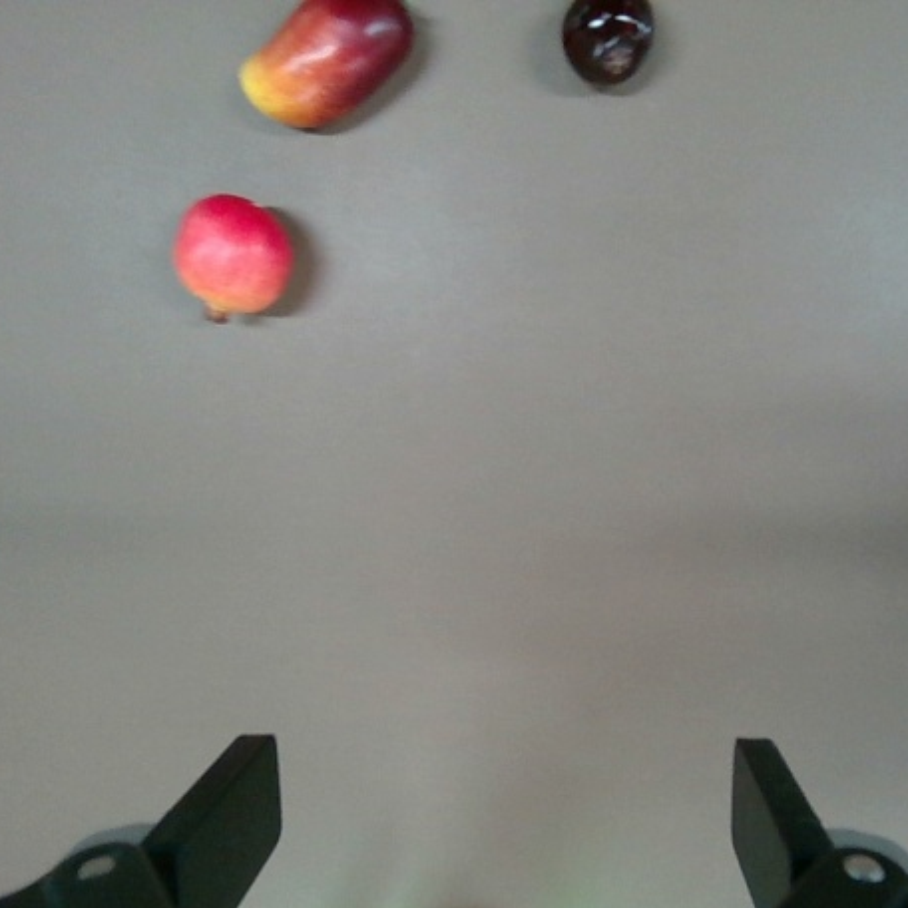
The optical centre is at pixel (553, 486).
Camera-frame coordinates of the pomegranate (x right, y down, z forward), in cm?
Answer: (-21.5, -15.3, 51.3)
